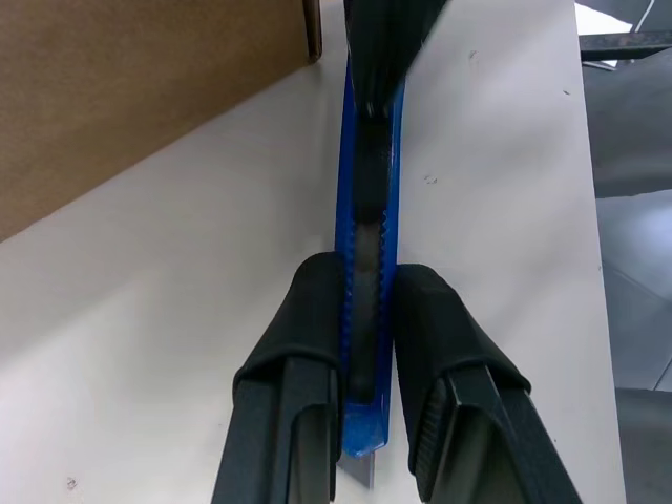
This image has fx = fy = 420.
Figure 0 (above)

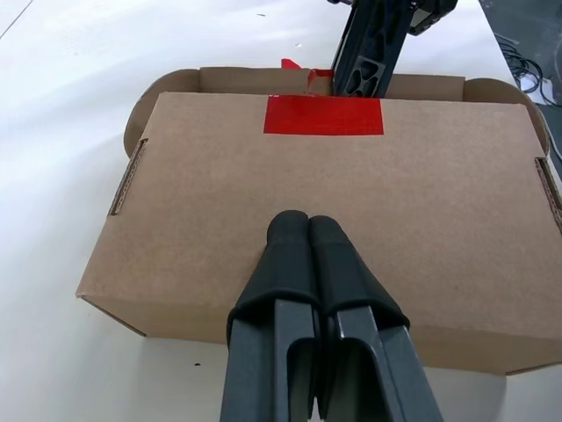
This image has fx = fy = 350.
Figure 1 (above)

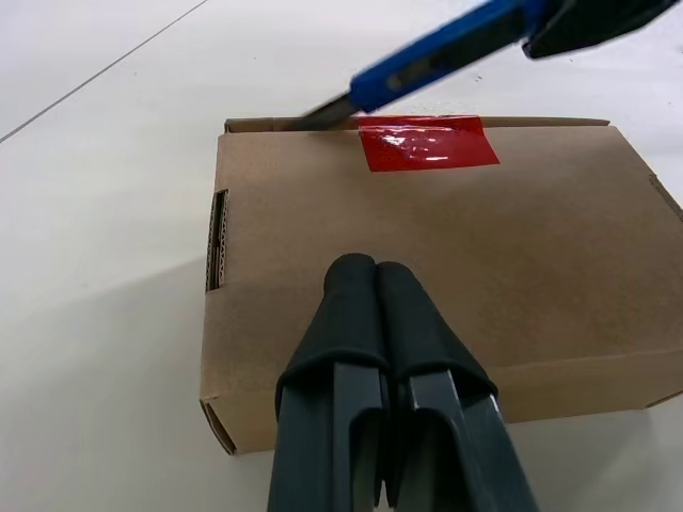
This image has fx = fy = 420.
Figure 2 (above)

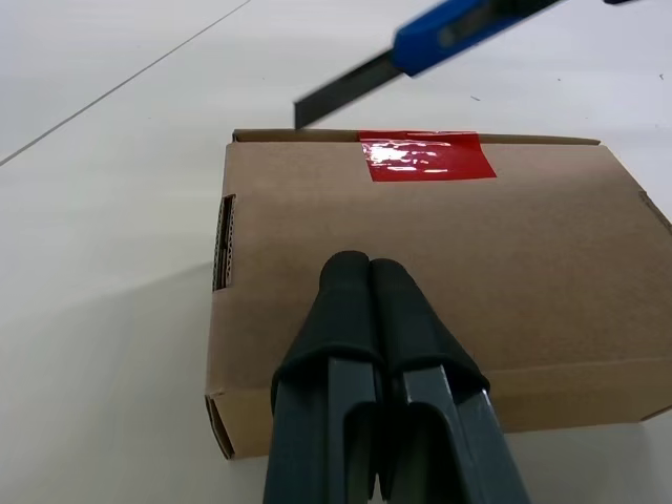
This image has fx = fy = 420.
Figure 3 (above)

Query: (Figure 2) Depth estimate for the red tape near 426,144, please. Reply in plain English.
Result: Close to 144 millimetres.
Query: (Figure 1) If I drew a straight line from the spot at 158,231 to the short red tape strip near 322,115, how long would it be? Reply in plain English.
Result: That's roughly 72 millimetres.
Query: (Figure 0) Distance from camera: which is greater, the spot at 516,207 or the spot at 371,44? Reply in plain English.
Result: My answer is the spot at 516,207.
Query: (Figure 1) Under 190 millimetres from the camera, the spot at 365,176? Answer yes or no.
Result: yes
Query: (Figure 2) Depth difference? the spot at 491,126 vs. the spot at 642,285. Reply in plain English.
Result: It's 40 millimetres deeper.
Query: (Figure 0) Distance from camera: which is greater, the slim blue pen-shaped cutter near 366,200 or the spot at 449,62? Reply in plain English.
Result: I think the spot at 449,62.
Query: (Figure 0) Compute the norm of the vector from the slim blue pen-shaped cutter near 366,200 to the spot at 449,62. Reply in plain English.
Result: 58 millimetres or so.
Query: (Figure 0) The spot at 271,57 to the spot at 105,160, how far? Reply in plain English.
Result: The distance is about 55 millimetres.
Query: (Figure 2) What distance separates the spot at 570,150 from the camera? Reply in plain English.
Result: Maybe 148 millimetres.
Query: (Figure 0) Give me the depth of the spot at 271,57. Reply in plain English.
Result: Approximately 115 millimetres.
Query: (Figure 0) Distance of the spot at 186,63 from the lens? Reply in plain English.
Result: 98 millimetres.
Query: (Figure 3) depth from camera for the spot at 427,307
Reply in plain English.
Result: I'd estimate 74 millimetres.
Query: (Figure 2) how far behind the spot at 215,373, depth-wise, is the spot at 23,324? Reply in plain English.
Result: It's 74 millimetres deeper.
